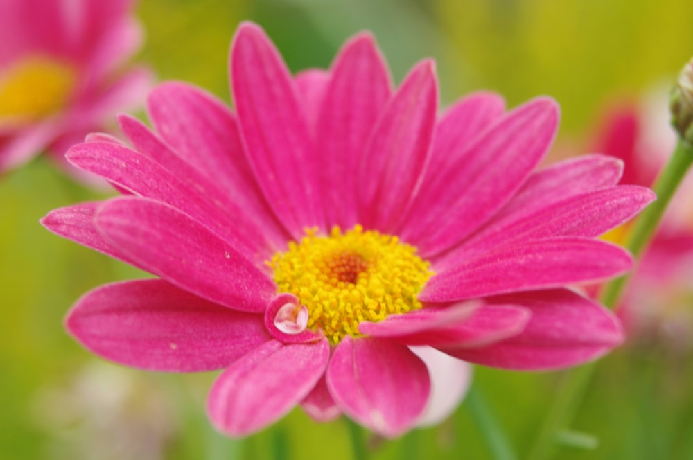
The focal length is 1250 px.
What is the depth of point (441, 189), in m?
0.119
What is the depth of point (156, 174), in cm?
10.2
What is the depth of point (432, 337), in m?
0.093
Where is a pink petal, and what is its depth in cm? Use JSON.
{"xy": [529, 268], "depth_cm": 9.8}
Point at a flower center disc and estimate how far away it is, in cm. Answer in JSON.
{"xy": [350, 278], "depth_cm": 11.7}
